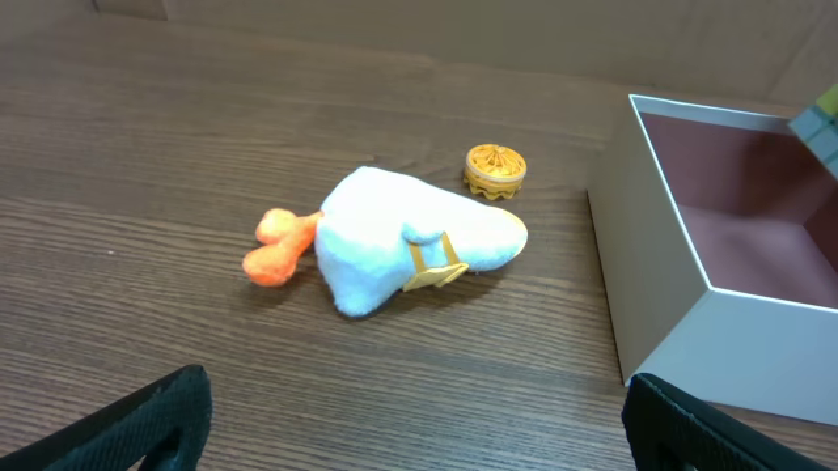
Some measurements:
Operator: The box near column 714, row 190 is on the left or the right of the end effector?
[1] left
[2] right
Robot: 2
Operator: Forward distance along the tool axis, fingertips to the box near column 714, row 190?
[1] 7.2 centimeters
[2] 14.0 centimeters
[3] 52.5 centimeters
[4] 27.1 centimeters
Robot: 4
